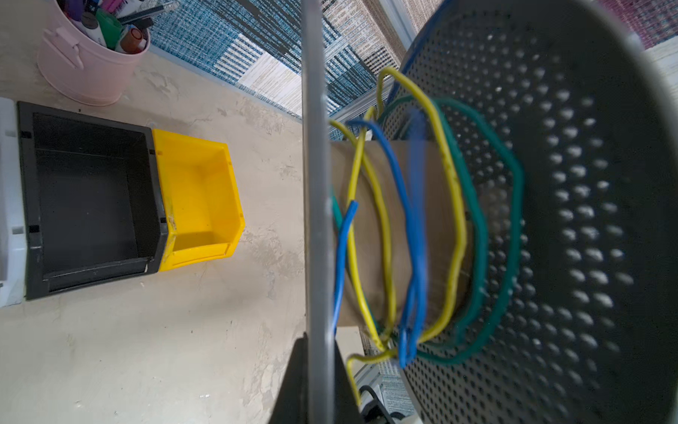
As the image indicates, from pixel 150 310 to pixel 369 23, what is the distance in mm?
676

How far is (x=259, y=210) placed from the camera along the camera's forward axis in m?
0.55

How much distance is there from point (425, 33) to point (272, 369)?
1.743ft

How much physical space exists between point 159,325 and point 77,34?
1.144 ft

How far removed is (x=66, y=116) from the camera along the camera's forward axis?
25.2cm

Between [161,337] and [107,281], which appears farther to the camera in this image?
[161,337]

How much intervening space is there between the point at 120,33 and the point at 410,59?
0.38 metres

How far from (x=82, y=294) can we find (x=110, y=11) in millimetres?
331

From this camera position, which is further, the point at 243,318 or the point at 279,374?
the point at 279,374

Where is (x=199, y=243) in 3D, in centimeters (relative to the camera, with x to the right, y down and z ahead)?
(-24.2, 5.0, 41.7)

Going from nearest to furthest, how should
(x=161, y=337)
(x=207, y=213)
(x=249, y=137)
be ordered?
1. (x=161, y=337)
2. (x=207, y=213)
3. (x=249, y=137)

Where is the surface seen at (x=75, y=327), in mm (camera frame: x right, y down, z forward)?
(-307, 126, 269)

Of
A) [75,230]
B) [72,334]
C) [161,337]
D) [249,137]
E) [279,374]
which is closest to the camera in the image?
[72,334]

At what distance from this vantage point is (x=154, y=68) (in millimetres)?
433

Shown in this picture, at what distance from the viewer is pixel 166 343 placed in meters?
0.34

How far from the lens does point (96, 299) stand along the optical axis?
291mm

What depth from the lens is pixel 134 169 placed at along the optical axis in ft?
1.09

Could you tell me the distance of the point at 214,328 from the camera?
0.40m

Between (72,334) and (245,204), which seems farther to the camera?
(245,204)

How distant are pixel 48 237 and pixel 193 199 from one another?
187 millimetres

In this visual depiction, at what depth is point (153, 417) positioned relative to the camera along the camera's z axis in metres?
0.31

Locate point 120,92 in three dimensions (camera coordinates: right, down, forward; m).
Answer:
(-0.333, -0.170, 0.353)

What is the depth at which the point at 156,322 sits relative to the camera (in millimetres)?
338
